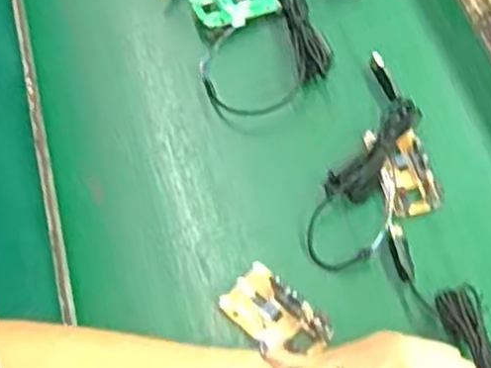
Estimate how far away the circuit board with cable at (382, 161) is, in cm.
57.1
